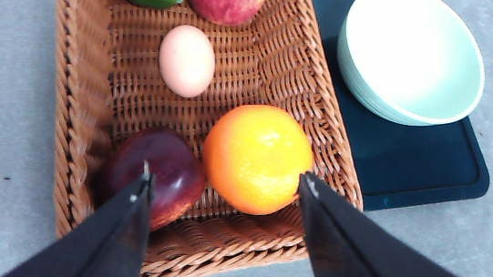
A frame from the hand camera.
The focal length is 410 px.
distance from camera to the basket near <112, 93>?
Options: 12.8 inches | 25.8 inches
12.8 inches

the egg near <187, 55> how wide
Options: 1.7 inches | 2.4 inches | 3.3 inches
1.7 inches

Estimate the distance from the camera to the egg near <187, 55>.
Options: 12.2 inches | 23.3 inches | 84.7 inches | 44.4 inches
12.2 inches

Estimate how far from the lens the orange near <256, 149> is.
Options: 10.9 inches | 18.6 inches
10.9 inches

Please give distance of the egg near <187, 55> from the orange near <256, 149>.
Options: 1.7 inches | 3.5 inches
3.5 inches

